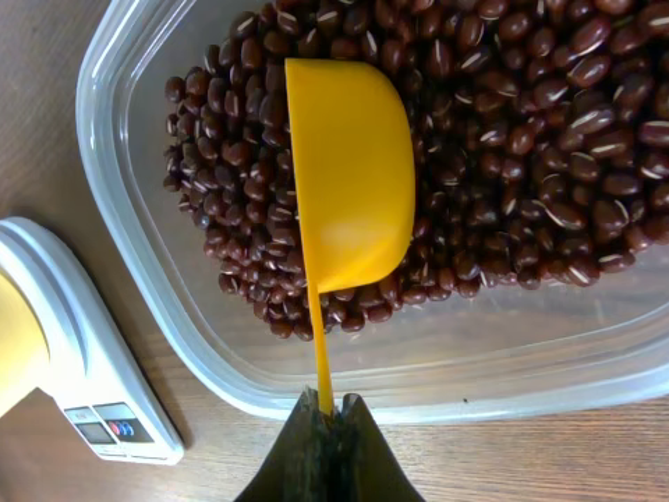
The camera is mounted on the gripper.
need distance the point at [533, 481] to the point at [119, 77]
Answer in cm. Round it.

20 cm.

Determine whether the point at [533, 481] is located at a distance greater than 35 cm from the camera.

No.

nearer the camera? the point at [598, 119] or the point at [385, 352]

The point at [598, 119].

